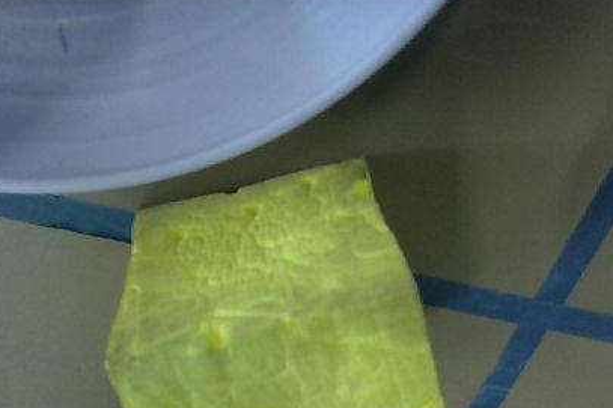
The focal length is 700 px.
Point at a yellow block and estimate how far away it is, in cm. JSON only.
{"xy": [273, 371], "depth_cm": 13.5}
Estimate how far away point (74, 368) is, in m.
0.207
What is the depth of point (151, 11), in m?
0.152
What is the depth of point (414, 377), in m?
0.138
